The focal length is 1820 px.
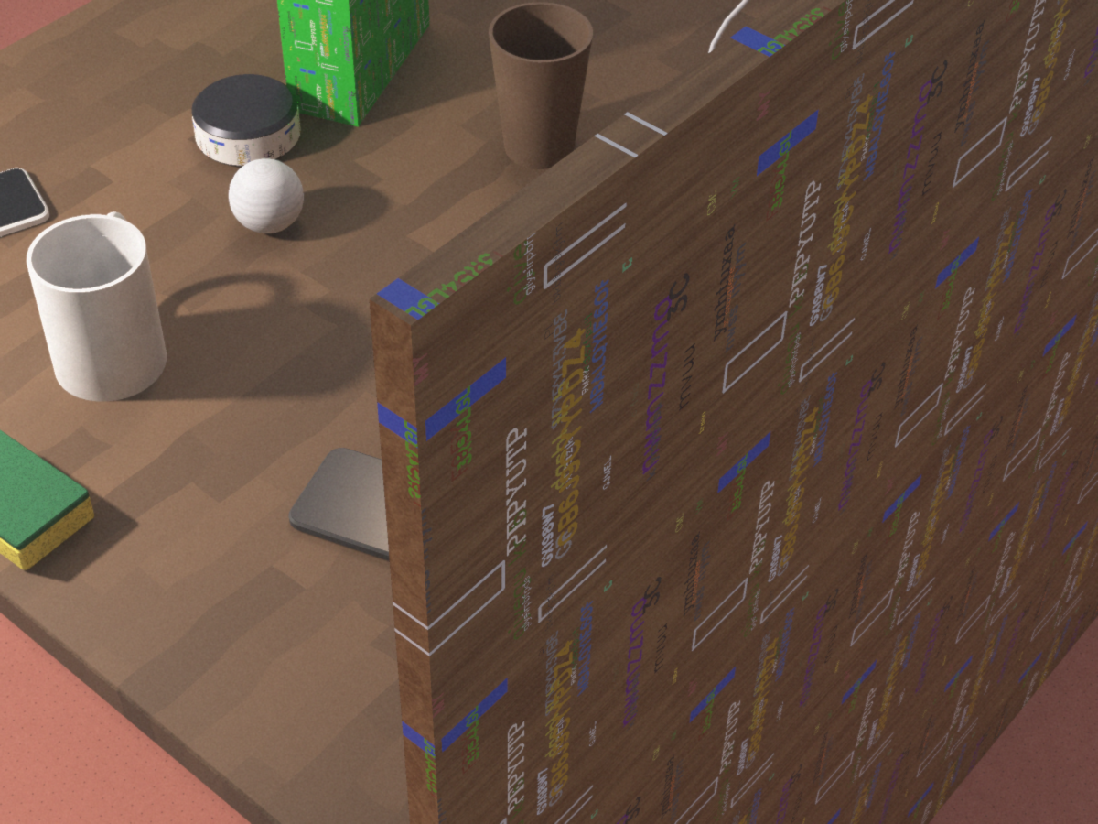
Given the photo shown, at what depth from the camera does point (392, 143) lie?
1490mm

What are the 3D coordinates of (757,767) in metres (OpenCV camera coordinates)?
(0.142, 0.243, 1.246)

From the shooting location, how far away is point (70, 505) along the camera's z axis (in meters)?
1.181

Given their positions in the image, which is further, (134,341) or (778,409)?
(134,341)

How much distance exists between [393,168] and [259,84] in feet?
0.435

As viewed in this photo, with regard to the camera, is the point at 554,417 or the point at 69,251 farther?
the point at 69,251

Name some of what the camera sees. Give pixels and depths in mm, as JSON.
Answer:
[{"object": "cup", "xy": [540, 85], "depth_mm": 1398}, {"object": "can", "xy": [245, 119], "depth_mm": 1452}]

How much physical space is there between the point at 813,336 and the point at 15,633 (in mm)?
1321

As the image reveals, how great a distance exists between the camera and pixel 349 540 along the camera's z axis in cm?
118.9

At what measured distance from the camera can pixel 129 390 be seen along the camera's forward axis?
1283 millimetres

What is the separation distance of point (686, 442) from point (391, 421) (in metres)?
0.231

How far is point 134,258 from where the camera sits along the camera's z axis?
1.277 meters

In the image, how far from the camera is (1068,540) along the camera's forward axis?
5.575 ft

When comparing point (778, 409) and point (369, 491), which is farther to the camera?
point (369, 491)

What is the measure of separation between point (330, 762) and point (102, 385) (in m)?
0.347

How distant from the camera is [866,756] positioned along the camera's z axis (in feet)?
4.885

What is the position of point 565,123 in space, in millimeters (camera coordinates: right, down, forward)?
(13, -228, 1439)

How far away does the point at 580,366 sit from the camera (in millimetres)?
742
